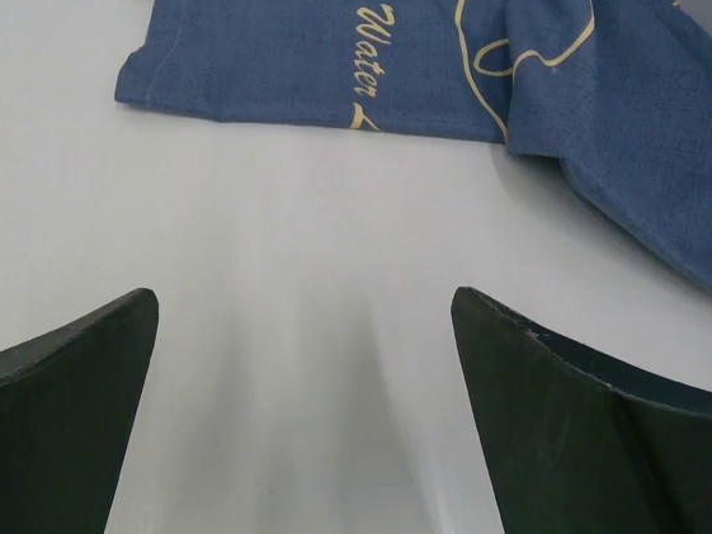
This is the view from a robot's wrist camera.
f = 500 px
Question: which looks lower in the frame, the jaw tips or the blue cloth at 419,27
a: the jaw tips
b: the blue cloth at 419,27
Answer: a

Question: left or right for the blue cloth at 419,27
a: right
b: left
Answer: a

